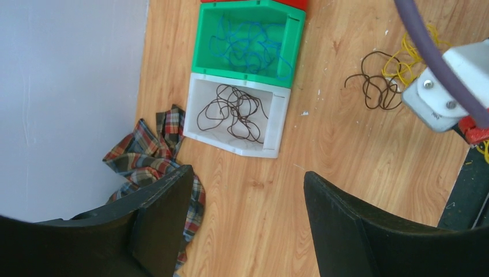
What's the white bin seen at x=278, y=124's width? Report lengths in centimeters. Roughly 11.9 cm.
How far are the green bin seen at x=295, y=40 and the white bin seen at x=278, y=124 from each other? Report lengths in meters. 0.136 m or so.
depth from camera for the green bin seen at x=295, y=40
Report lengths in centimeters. Around 39.4 cm.
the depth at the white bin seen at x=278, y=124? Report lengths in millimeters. The depth is 420 mm.
